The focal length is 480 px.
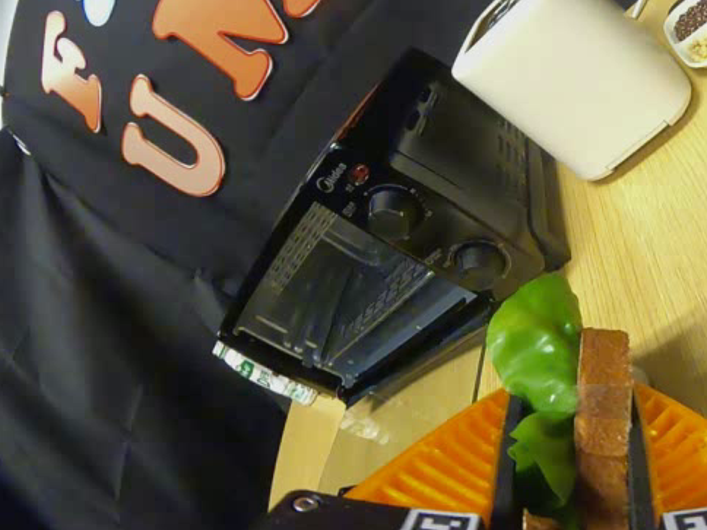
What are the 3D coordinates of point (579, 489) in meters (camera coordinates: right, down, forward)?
(0.048, 0.067, 0.099)

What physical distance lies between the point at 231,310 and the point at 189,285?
0.852 metres

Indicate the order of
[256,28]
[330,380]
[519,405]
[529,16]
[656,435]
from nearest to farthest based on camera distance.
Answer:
[656,435]
[519,405]
[529,16]
[330,380]
[256,28]

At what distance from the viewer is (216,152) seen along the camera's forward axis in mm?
924

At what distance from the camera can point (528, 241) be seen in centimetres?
30.4

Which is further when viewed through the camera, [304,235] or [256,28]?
[256,28]

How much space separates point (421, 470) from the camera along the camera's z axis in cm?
10.5

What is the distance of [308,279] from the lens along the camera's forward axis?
0.571m

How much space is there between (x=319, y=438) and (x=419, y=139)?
516 millimetres

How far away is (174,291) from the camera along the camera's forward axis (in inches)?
48.46

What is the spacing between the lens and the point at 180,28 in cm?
72.9

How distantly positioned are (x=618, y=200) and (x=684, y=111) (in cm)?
8.8

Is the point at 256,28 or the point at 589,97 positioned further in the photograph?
the point at 256,28

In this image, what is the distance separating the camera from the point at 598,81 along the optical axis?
252 mm

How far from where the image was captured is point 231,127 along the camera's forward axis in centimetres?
86.2

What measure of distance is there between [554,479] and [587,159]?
11.09 inches

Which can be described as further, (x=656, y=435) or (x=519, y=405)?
(x=519, y=405)

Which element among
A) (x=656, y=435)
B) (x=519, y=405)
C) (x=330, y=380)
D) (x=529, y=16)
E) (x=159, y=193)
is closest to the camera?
(x=656, y=435)

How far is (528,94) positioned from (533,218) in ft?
0.337

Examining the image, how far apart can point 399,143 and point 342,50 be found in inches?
18.64

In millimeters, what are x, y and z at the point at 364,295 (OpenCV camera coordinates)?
(11, 39, 548)

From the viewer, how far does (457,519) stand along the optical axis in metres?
0.077

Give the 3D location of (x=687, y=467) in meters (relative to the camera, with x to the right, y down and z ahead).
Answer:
(0.066, 0.057, 0.080)
